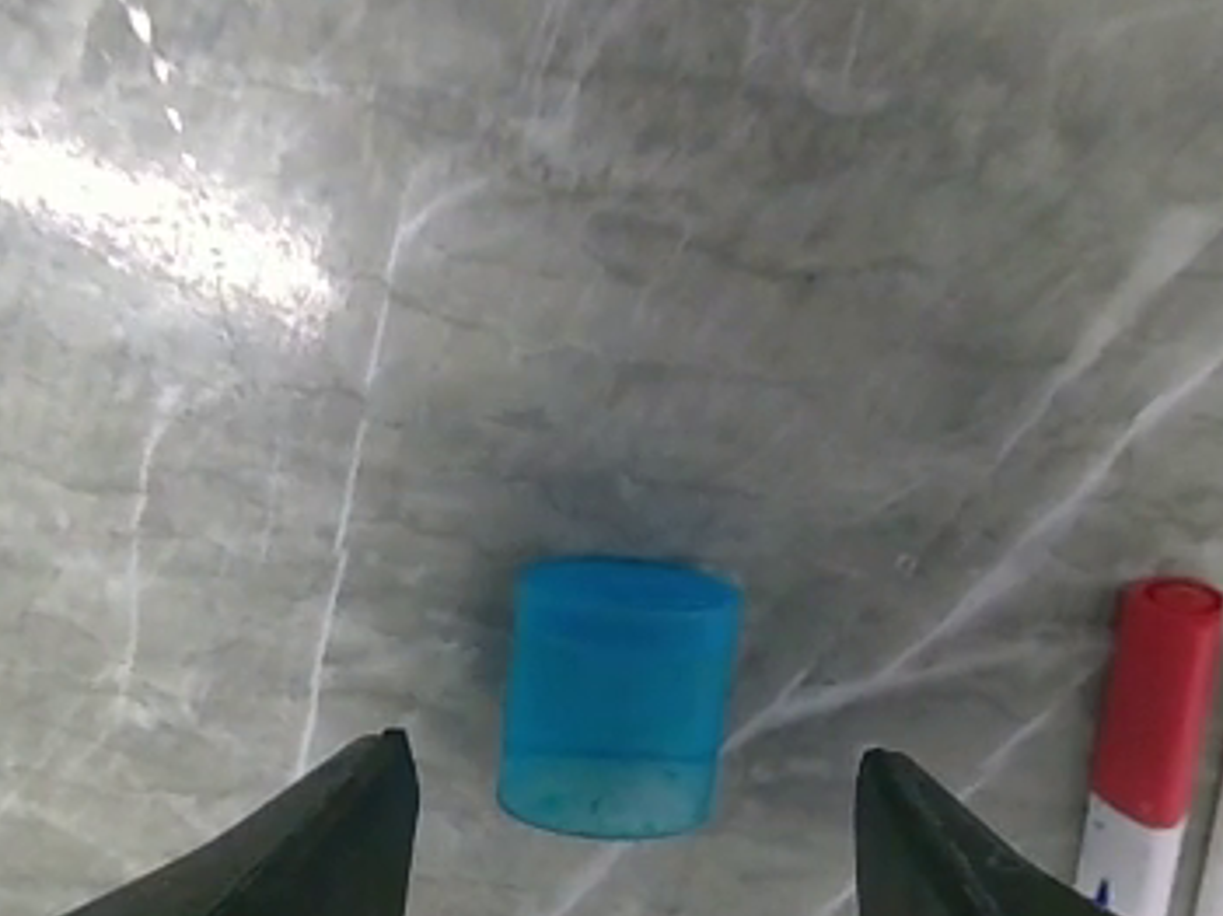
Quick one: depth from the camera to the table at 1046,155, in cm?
roughly 14.6 centimetres

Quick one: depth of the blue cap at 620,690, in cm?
roughly 15.9 centimetres

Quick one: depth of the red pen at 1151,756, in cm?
roughly 17.2 centimetres

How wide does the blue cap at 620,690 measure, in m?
roughly 0.027 metres

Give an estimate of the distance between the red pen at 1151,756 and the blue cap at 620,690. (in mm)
roughly 68 millimetres

